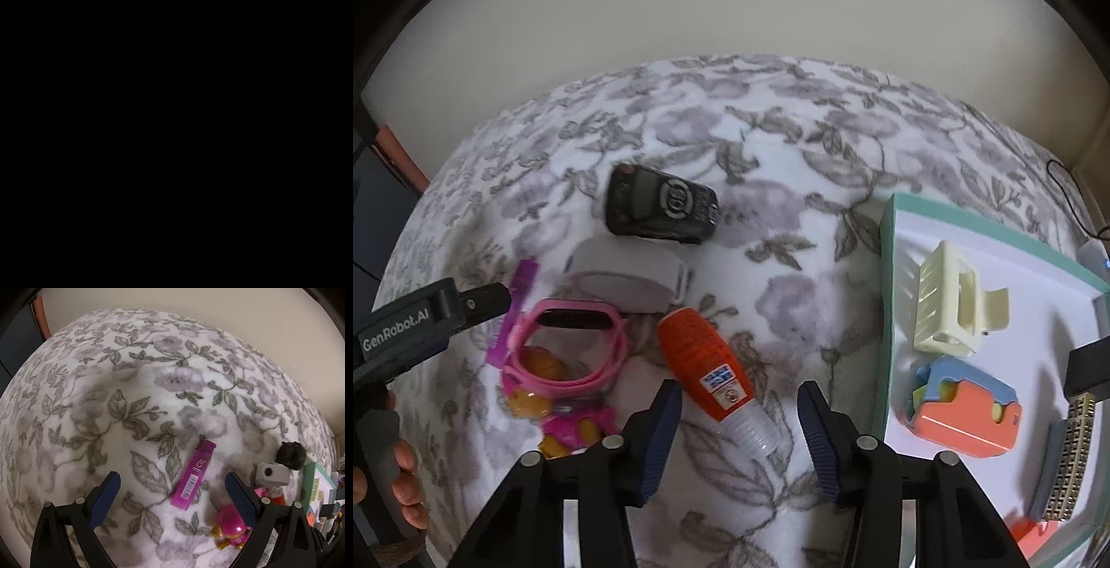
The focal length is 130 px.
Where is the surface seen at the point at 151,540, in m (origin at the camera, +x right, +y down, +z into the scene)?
(-0.022, 0.115, 0.112)

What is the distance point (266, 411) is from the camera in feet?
0.609

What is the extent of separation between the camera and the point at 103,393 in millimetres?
162

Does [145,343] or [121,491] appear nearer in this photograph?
[121,491]

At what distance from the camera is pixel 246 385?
0.195 metres

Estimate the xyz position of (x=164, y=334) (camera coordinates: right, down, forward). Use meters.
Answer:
(-0.016, -0.226, 0.230)

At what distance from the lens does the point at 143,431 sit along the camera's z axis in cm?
15.2

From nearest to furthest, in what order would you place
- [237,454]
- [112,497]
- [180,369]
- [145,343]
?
[112,497] → [237,454] → [180,369] → [145,343]

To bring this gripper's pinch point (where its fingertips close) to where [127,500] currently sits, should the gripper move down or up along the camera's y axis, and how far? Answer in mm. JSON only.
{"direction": "down", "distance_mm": 34}

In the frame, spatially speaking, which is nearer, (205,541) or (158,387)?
(205,541)

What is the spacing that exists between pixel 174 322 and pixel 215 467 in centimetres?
36.5

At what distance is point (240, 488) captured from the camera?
0.082m

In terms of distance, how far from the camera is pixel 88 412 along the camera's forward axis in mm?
151

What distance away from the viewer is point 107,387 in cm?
16.6

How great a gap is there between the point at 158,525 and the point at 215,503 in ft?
0.227

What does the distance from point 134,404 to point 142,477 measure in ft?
0.293

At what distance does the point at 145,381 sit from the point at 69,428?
0.128 m

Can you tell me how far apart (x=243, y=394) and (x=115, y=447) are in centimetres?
20.4

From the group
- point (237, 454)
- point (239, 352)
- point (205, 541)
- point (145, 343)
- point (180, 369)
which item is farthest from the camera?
point (239, 352)

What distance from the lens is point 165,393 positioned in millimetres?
172

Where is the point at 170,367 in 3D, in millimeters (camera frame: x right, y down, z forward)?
(-3, -103, 181)

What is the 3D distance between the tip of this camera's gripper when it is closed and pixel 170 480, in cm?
1.5

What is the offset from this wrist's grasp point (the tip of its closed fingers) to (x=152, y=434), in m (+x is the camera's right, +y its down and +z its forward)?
(-0.023, -0.037, 0.021)

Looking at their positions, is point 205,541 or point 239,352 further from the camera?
point 239,352

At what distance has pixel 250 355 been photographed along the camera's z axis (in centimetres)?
24.7

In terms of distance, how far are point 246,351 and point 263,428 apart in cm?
22.8

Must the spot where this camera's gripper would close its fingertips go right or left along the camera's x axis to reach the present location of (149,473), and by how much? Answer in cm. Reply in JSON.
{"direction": "left", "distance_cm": 2.4}
